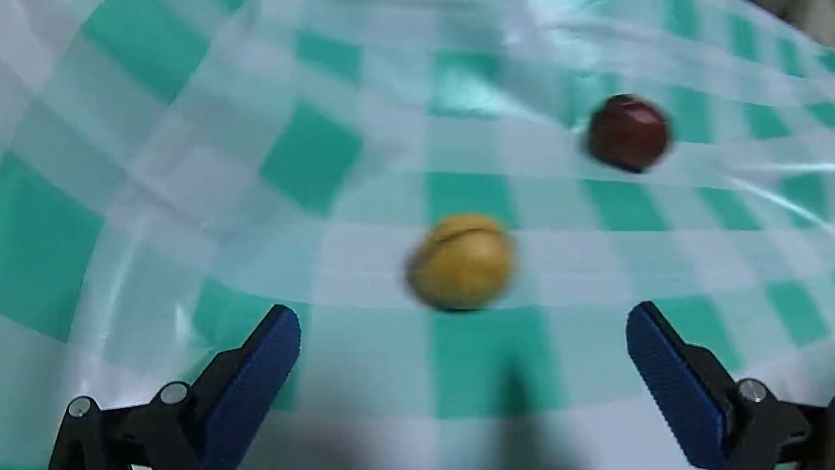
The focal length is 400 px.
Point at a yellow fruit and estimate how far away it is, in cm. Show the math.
Location: (461, 260)
Opposite edges: (425, 236), (502, 294)
Span in the image = √((502 - 425)² + (294 - 236)²) = 96 px
True span ≈ 4.4 cm
Depth = focal length × true span / span in the image = 400 × 4.4 / 96 = 18.3 cm
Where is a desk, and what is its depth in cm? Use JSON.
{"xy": [144, 173], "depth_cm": 12.8}
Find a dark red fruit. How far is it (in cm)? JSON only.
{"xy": [628, 131], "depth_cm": 28.4}
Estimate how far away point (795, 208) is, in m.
0.294
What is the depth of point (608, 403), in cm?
15.5
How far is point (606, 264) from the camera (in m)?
0.225
